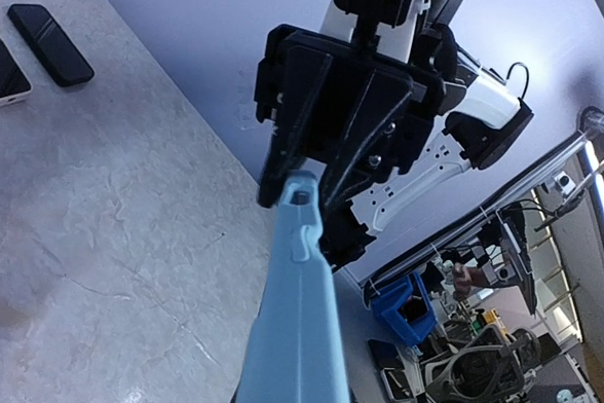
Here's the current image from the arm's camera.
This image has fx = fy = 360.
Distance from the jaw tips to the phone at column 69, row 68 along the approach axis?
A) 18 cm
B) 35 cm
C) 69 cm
B
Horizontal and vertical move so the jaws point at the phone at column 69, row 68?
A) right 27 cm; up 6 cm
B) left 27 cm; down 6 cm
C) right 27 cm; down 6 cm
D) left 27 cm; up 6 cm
D
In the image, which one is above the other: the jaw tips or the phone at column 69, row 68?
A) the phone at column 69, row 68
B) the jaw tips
A
